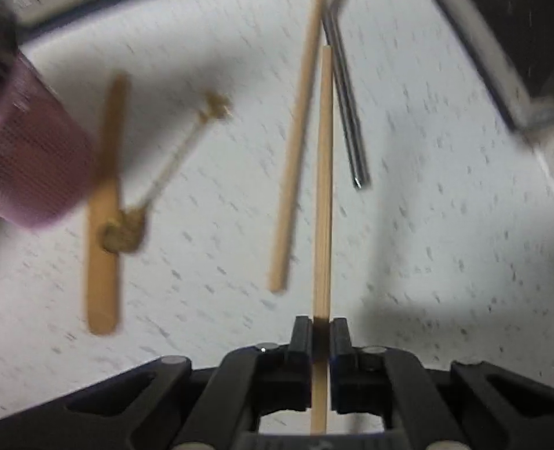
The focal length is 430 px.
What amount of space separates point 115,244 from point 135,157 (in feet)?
0.196

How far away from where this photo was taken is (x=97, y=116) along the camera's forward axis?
29.0 centimetres

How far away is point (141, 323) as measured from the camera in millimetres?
238

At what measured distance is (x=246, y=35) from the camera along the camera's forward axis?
0.299m

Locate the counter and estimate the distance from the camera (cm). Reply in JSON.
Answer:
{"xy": [445, 242], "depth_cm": 23.2}

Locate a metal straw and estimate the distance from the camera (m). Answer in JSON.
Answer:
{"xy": [349, 120], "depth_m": 0.262}

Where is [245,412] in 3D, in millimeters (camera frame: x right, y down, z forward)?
(-6, 34, 73)

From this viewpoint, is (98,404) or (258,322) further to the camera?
(258,322)

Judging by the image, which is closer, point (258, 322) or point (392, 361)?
point (392, 361)

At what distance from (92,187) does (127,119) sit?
5.5 centimetres

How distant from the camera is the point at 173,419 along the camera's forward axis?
0.247ft

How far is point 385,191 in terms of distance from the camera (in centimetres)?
24.7

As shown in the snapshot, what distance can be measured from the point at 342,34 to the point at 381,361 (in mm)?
260

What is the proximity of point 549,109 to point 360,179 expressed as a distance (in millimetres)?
119

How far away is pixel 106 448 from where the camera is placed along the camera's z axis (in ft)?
0.183

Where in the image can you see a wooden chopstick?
(324,183)

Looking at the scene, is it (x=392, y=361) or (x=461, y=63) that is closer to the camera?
(x=392, y=361)

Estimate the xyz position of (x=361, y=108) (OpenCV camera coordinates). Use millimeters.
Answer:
(53, -75, 266)

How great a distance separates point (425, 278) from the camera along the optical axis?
227mm

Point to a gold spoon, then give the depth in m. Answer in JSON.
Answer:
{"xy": [154, 195], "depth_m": 0.263}

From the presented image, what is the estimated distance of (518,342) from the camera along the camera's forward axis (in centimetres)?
20.8
